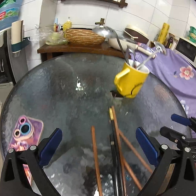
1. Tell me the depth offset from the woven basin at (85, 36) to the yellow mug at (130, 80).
-33.5 cm
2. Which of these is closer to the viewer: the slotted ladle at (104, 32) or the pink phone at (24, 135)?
the pink phone
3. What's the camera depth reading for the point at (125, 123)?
23.0 cm
